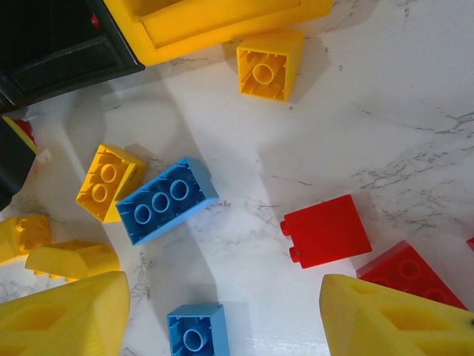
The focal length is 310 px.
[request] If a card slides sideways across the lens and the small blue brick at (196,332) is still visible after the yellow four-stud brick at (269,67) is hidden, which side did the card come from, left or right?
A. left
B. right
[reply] B.
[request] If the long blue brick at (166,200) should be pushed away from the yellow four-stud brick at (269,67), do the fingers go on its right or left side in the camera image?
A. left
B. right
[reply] B.
